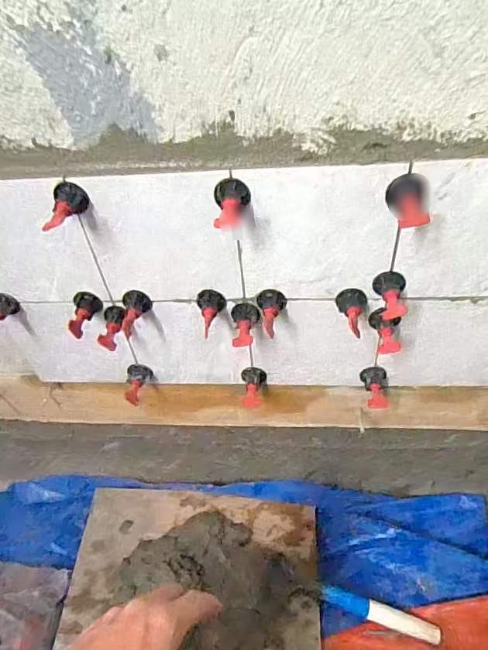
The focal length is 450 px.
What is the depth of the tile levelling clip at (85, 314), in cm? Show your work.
Edges: (96, 295), (69, 331)
Real size ≈ 4.9 cm
Size in pixels = √((96 - 69)² + (331 - 295)²) = 45 px
Distance = focal length · real size / size in pixels = 450 · 4.9 / 45 = 49.0 cm
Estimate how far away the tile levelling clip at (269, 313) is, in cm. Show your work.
Edges: (282, 293), (266, 333)
Real size ≈ 4.6 cm
Size in pixels = √((282 - 266)² + (333 - 293)²) = 43 px
Distance = focal length · real size / size in pixels = 450 · 4.6 / 43 = 48.1 cm
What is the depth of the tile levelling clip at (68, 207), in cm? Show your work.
Edges: (64, 180), (48, 231)
Real size ≈ 4.7 cm
Size in pixels = √((64 - 48)² + (231 - 180)²) = 53 px
Distance = focal length · real size / size in pixels = 450 · 4.7 / 53 = 39.9 cm
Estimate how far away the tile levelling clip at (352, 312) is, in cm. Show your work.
Edges: (336, 296), (360, 336)
Real size ≈ 4.8 cm
Size in pixels = √((360 - 336)² + (336 - 296)²) = 47 px
Distance = focal length · real size / size in pixels = 450 · 4.8 / 47 = 46.0 cm
